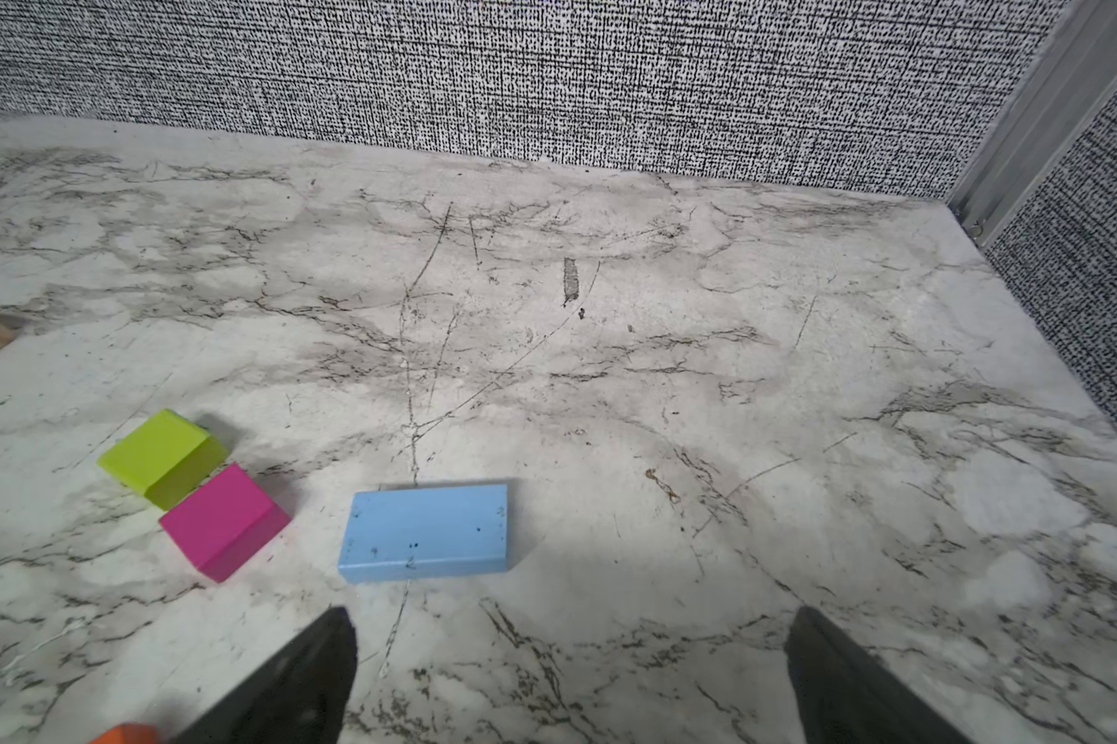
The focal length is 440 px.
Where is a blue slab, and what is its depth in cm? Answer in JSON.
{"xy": [424, 533], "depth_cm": 16.6}
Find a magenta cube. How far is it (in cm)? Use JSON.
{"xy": [222, 518], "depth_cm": 16.8}
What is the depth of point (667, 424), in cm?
21.8
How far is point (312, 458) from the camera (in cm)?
20.0
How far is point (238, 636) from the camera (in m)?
0.16
